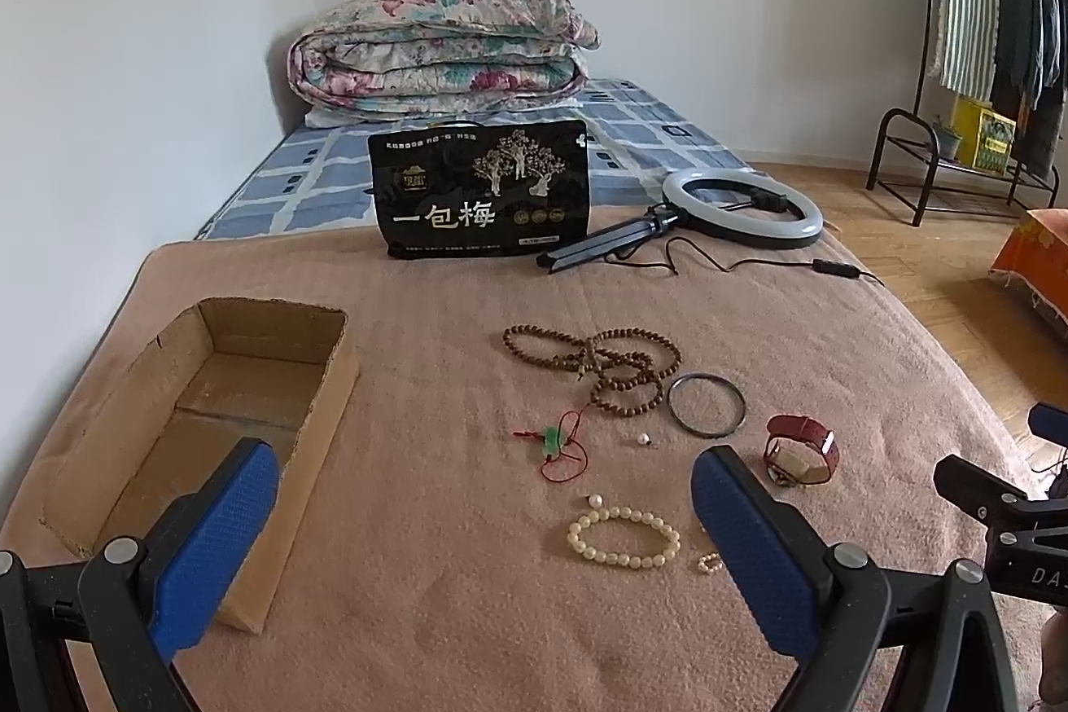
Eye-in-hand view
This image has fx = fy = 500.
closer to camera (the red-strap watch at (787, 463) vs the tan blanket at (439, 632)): The tan blanket
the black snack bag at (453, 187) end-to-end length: 9.3 inches
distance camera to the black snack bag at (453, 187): 21.1 inches
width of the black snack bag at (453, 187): 5.8 inches
